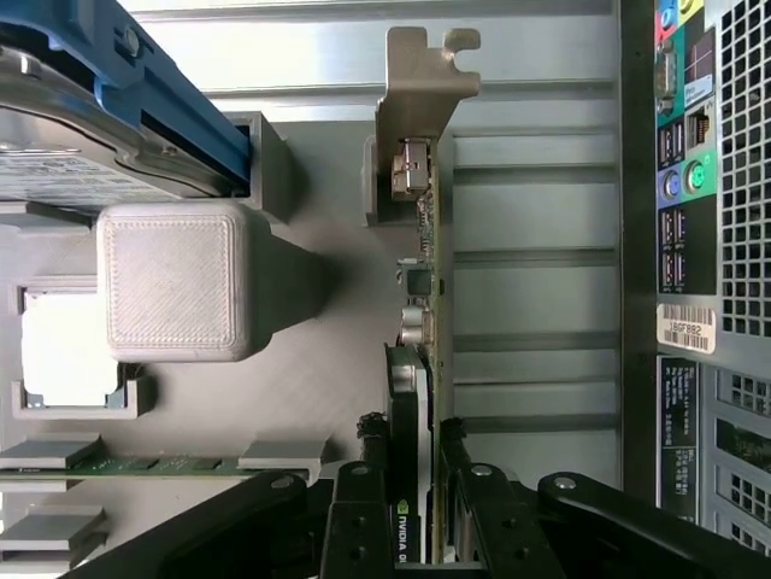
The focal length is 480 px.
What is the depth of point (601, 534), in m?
0.091
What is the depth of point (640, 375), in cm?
21.0
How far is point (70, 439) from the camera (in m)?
0.220
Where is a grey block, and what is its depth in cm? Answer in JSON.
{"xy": [175, 280], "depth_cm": 8.1}
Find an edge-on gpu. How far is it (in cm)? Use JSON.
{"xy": [421, 291], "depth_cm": 15.2}
